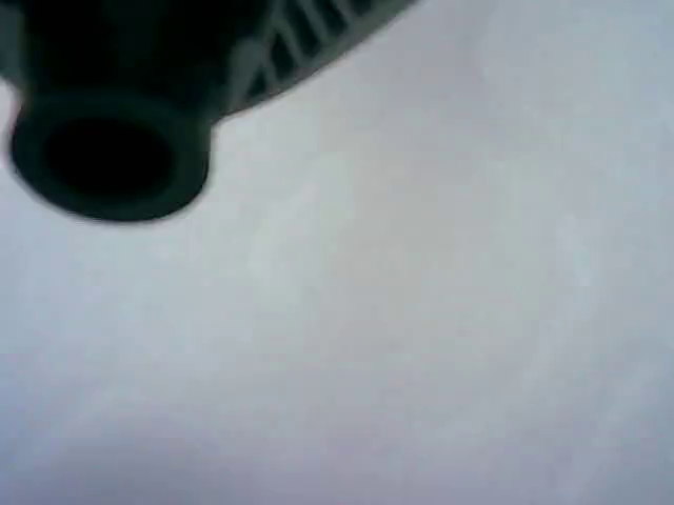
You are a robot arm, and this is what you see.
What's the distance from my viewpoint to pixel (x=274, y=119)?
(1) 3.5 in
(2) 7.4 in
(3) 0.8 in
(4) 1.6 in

2

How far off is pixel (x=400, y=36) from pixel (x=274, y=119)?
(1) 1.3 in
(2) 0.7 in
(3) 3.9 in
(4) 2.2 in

4

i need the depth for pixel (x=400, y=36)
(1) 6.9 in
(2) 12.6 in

1

